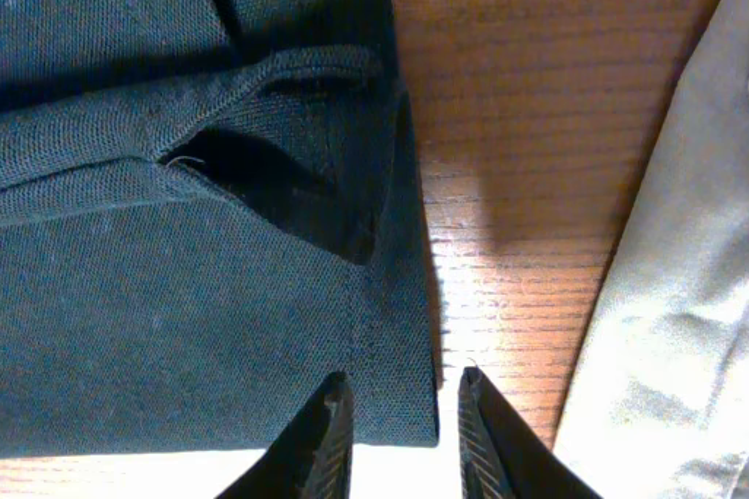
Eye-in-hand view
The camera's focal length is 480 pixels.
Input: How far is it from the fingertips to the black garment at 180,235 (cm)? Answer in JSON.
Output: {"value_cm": 7.1}
